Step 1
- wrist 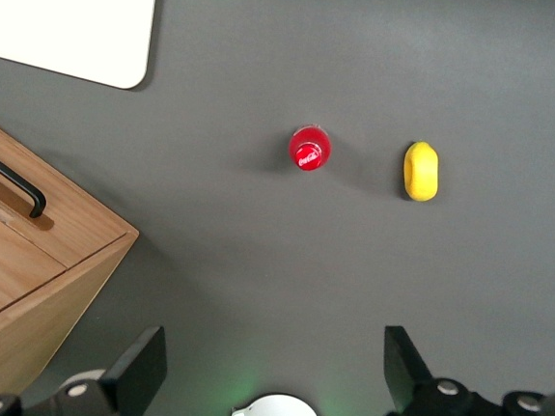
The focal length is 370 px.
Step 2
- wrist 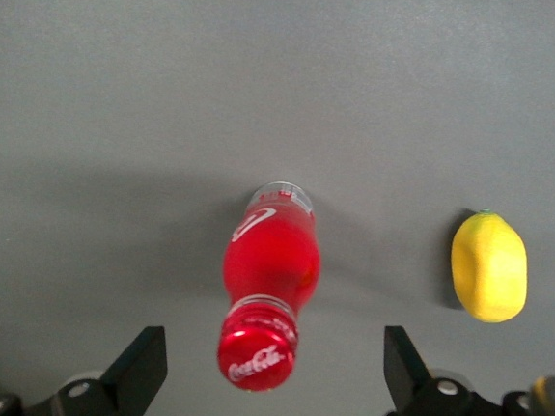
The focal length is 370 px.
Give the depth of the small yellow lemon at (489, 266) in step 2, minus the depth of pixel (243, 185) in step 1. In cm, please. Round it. -33 cm.
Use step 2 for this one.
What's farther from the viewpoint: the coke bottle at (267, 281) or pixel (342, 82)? Pixel (342, 82).
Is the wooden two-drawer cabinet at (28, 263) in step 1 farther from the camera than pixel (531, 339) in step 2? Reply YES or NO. YES.
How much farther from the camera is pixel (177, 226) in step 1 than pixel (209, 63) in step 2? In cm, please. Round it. 34 cm.
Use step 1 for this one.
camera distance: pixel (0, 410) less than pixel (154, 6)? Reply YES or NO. YES.
